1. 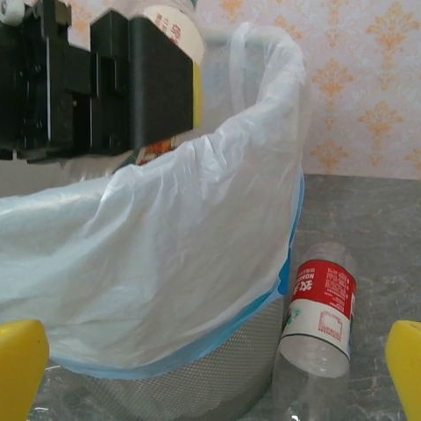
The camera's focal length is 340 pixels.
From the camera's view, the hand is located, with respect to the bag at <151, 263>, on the right.
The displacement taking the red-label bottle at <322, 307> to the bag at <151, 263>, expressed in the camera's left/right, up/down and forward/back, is 12.3 centimetres left, 7.0 centimetres up and 17.8 centimetres back.
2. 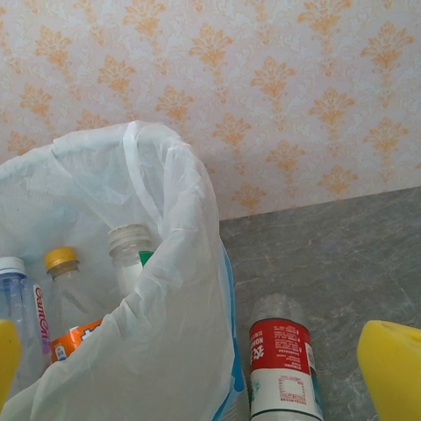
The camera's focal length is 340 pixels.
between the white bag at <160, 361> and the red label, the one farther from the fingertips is the red label.
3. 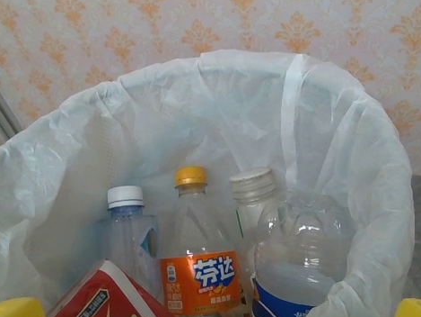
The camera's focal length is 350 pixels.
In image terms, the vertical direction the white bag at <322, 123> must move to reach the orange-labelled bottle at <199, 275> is down.
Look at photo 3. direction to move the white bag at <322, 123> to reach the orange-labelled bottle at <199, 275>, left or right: left
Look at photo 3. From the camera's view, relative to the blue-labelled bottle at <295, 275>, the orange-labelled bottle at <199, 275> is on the left.
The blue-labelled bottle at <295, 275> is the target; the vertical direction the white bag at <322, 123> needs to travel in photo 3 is down.
